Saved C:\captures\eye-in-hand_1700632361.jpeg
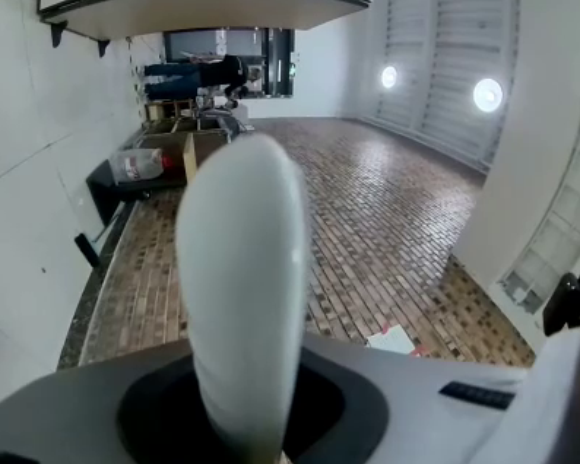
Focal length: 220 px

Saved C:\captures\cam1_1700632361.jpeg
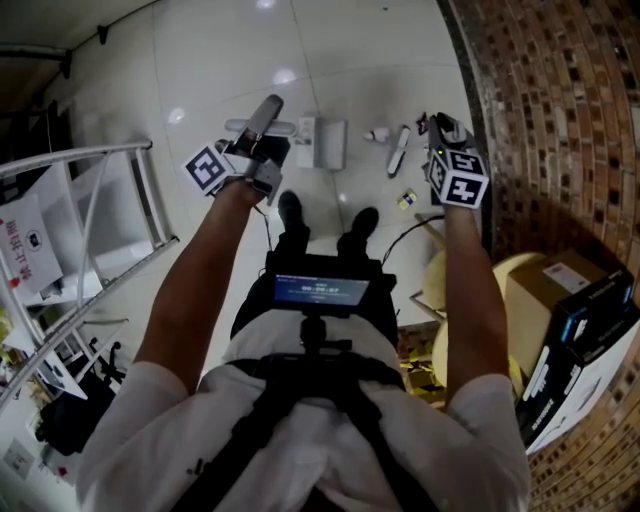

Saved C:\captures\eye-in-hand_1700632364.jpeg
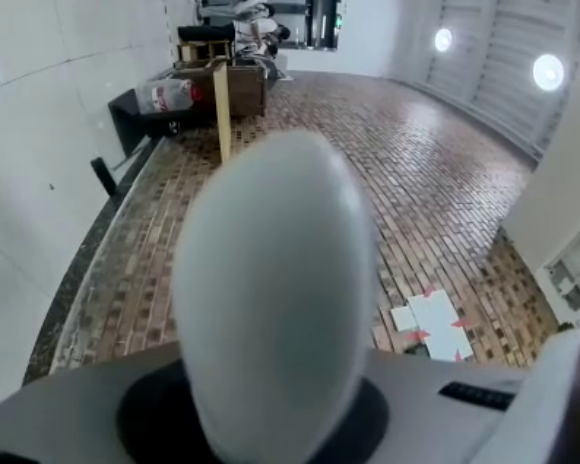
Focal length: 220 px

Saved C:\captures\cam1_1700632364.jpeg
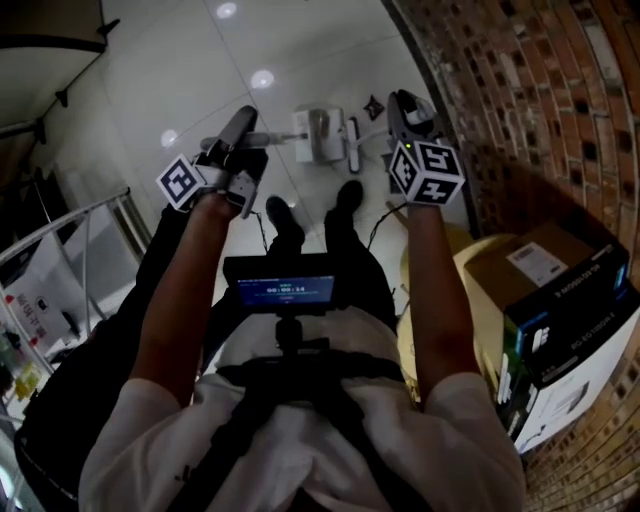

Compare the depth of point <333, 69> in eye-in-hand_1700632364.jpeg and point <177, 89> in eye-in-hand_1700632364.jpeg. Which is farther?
Point <333, 69> in eye-in-hand_1700632364.jpeg
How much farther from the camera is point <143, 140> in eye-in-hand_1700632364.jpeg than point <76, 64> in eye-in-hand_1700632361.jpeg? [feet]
2.2 ft
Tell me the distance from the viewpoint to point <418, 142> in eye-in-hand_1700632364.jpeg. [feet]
6.5 ft
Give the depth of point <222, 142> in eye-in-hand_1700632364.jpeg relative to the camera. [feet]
4.0 ft
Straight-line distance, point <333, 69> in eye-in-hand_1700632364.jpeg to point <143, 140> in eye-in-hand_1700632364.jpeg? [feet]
16.7 ft
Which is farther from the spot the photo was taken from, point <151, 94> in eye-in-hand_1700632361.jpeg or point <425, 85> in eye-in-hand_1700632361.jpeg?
Point <425, 85> in eye-in-hand_1700632361.jpeg
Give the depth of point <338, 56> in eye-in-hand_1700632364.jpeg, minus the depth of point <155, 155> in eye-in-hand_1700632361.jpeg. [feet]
9.8 ft
